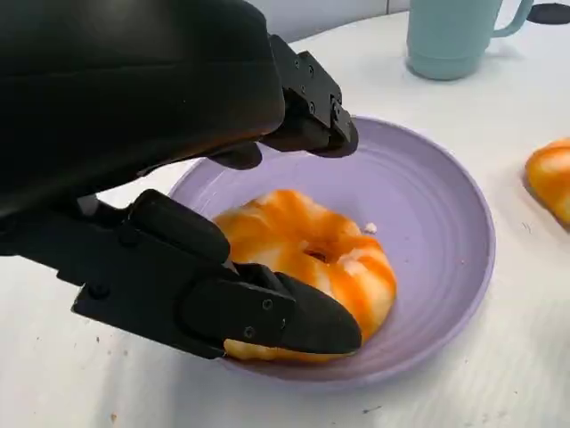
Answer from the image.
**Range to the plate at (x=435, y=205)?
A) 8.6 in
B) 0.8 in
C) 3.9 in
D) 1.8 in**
A) 8.6 in

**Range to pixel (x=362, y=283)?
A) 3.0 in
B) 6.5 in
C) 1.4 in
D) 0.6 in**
B) 6.5 in

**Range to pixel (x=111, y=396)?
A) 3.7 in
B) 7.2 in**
B) 7.2 in

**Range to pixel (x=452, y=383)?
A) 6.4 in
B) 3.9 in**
A) 6.4 in

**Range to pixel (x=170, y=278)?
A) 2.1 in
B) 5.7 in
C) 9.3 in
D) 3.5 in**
D) 3.5 in

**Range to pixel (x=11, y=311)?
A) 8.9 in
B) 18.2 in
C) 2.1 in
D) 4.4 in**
A) 8.9 in

